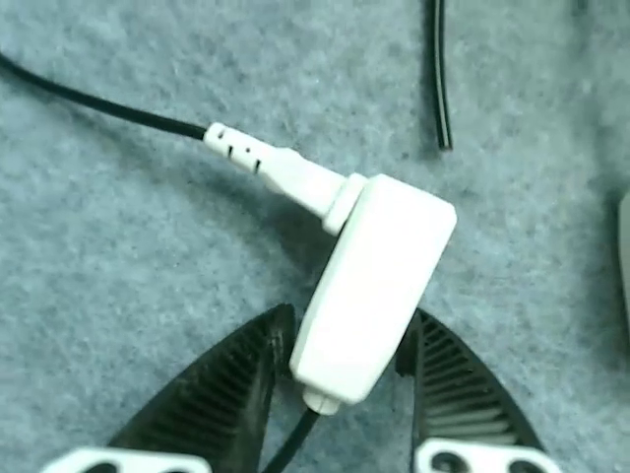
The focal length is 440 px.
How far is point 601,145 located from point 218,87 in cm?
10.3

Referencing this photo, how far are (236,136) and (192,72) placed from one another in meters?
0.027

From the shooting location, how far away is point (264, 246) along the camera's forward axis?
0.120 m

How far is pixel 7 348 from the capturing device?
12.2 centimetres

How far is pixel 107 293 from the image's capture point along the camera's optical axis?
12.1 cm

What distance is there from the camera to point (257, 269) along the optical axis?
0.120m

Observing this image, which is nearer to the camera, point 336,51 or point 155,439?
point 155,439

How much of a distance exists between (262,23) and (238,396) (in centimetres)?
9.4

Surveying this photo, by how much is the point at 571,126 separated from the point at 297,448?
112 millimetres

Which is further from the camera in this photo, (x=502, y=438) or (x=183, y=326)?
(x=183, y=326)

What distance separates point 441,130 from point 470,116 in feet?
0.039

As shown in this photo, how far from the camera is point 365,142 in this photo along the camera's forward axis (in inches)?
4.70

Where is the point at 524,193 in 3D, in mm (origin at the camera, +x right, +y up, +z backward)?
(53, 12, -119)

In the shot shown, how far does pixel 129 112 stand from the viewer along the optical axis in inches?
4.51

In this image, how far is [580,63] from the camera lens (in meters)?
0.118

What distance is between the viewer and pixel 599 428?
0.119 m

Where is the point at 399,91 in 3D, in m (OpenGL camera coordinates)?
(0.019, 0.039, -0.119)

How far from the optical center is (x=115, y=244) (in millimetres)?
121

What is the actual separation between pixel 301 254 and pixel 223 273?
22mm

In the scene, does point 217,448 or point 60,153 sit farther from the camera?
point 60,153

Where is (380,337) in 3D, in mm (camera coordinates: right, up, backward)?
(12, -21, -95)
